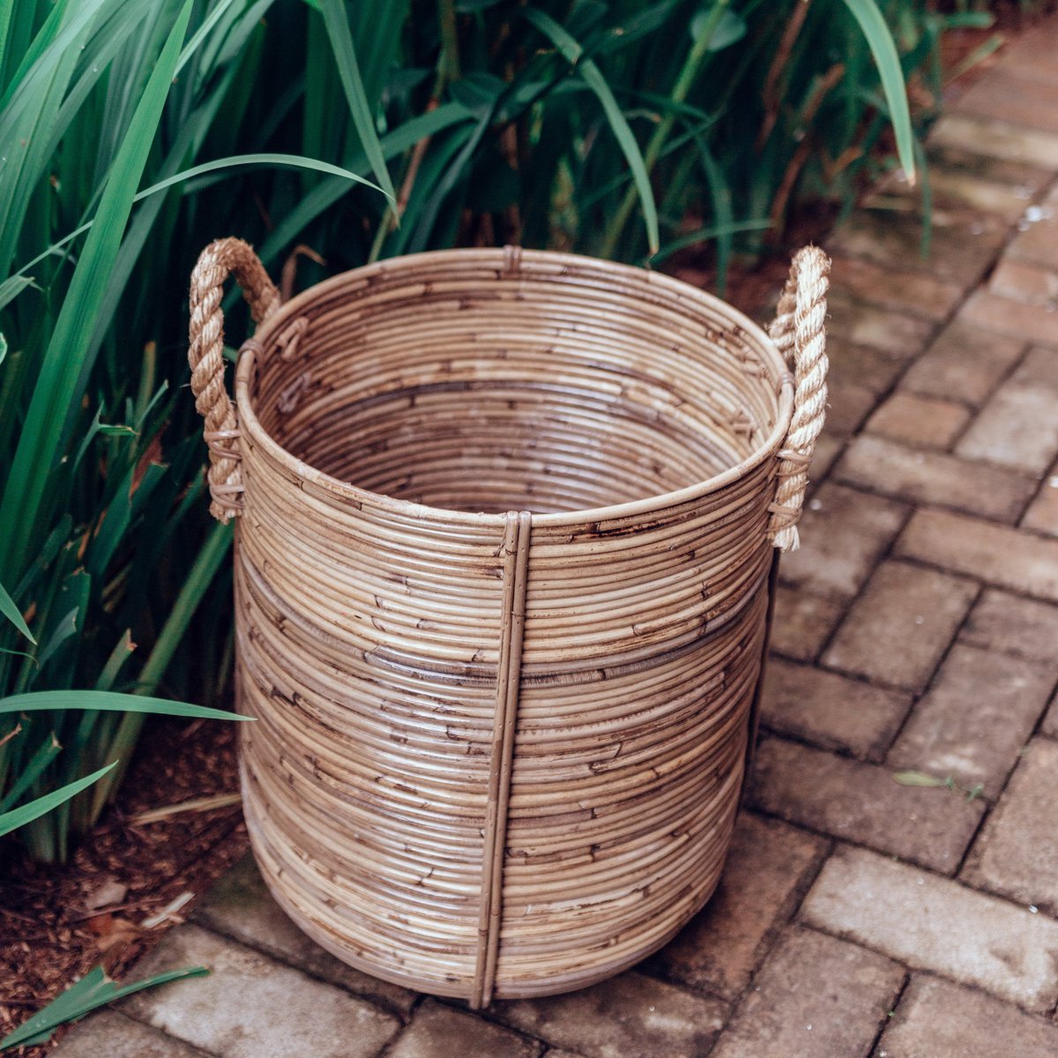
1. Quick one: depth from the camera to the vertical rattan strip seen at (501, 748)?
149.0 cm
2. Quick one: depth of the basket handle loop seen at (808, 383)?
148.2 cm
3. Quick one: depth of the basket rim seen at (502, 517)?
139.6 cm
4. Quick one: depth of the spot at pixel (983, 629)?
208.8 cm
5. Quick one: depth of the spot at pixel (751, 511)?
150.2 cm
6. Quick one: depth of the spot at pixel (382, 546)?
142.4 cm
